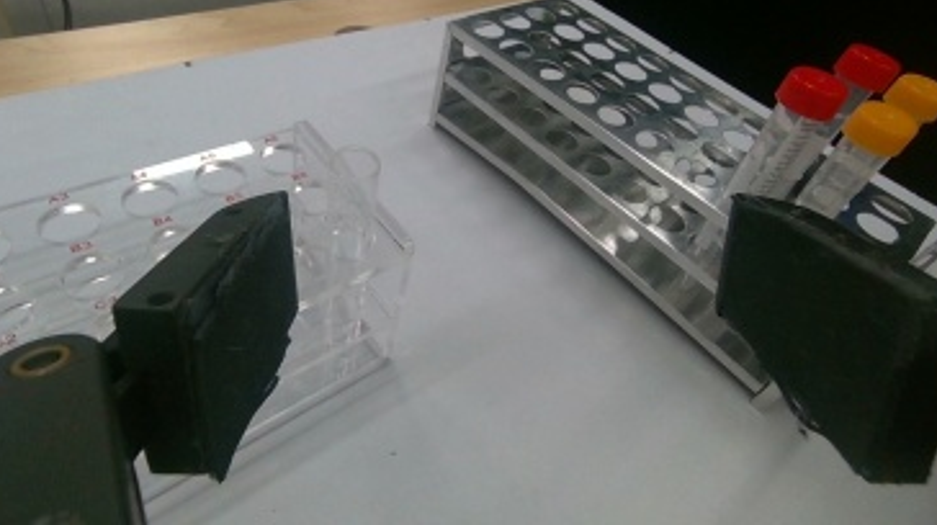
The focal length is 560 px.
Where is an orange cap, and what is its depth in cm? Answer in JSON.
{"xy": [881, 127], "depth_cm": 20.3}
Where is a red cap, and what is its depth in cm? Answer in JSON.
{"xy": [812, 93], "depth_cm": 19.6}
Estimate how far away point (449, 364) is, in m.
0.244
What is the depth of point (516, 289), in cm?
28.1
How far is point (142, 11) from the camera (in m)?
1.679
